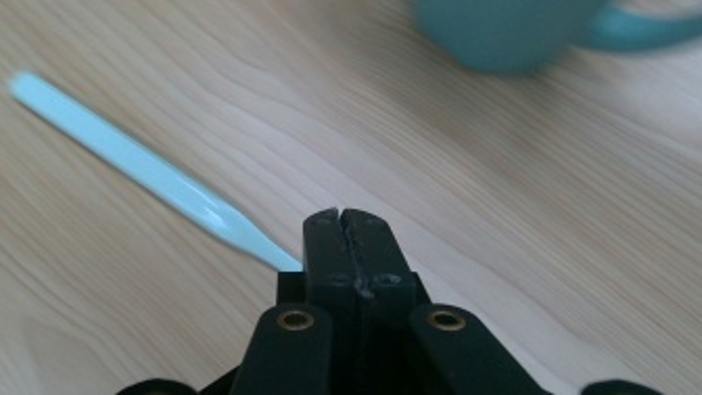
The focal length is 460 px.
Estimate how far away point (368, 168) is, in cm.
17.1
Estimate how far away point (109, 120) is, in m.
0.180
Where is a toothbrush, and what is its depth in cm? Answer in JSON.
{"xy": [147, 178], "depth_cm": 17.2}
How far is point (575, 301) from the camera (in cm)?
15.5
